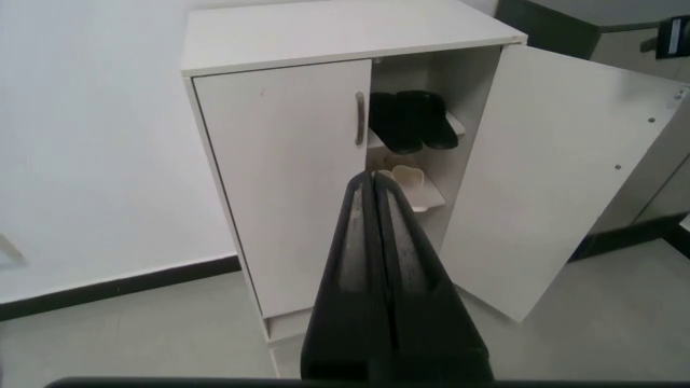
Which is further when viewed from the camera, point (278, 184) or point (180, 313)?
point (180, 313)

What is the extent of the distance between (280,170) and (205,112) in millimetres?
140

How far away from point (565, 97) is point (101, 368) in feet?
3.752

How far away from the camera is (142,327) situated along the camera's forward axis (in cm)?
93.6

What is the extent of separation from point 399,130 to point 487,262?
0.372 m

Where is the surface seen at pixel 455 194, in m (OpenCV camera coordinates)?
(0.246, -0.006, 0.772)

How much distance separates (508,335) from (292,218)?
28.59 inches

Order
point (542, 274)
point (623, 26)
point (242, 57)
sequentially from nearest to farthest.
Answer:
point (242, 57) → point (623, 26) → point (542, 274)

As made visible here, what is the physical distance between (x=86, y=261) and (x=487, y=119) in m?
1.001

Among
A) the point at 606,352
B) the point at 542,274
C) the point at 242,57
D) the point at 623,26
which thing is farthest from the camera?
the point at 606,352

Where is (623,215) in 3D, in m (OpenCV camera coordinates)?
(0.819, 0.053, 1.012)

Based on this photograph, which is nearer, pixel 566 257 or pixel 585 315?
pixel 566 257

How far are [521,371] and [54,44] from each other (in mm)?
1209

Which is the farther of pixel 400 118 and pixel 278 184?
pixel 400 118

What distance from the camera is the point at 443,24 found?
0.538m

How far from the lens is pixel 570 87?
49.6 cm

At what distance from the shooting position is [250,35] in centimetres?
48.7

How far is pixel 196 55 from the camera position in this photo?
0.427 meters

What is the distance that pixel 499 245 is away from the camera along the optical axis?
73.7cm

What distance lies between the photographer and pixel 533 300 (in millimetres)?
756

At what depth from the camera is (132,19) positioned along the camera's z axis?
0.585 metres

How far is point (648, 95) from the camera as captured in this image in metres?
0.445

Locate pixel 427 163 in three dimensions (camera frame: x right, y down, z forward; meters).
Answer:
(0.211, -0.085, 0.882)
